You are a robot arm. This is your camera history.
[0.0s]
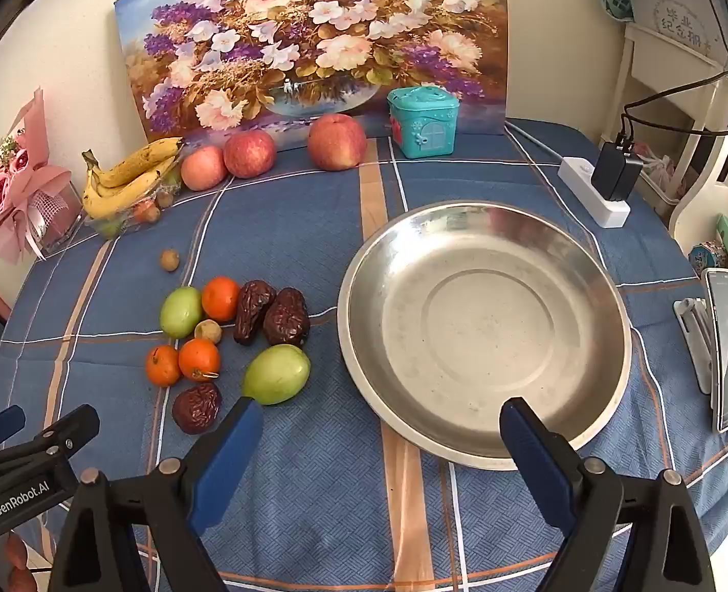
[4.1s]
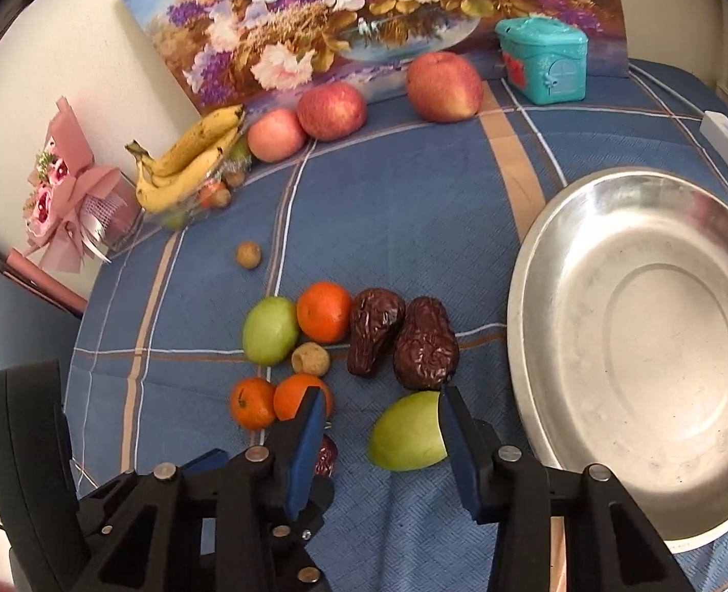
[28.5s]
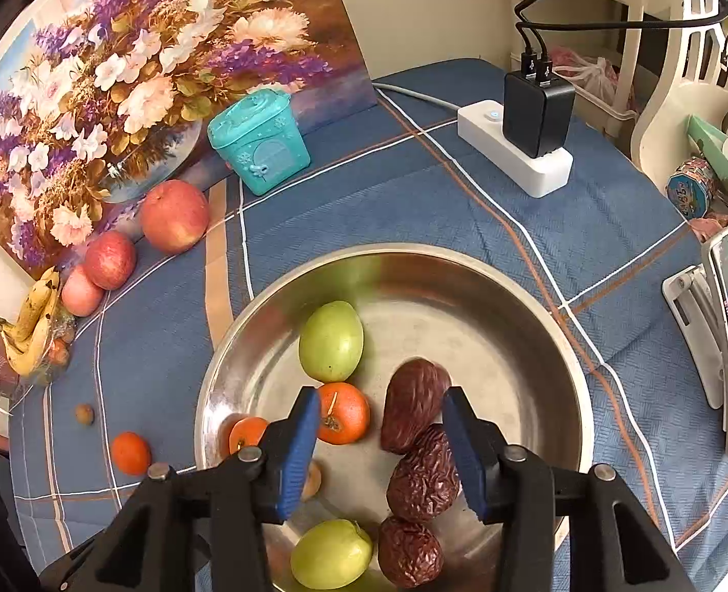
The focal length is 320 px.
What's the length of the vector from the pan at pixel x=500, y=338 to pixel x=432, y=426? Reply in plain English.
Estimated: 0.066 metres.
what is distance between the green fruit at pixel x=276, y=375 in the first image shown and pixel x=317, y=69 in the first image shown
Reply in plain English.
Straight line: 0.404 metres.
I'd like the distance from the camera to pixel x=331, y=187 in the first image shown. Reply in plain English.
It's about 0.355 metres away.
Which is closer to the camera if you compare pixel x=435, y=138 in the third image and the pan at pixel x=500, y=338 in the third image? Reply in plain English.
Closer: the pan at pixel x=500, y=338 in the third image
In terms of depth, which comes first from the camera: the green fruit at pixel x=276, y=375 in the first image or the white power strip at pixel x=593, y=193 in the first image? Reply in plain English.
the green fruit
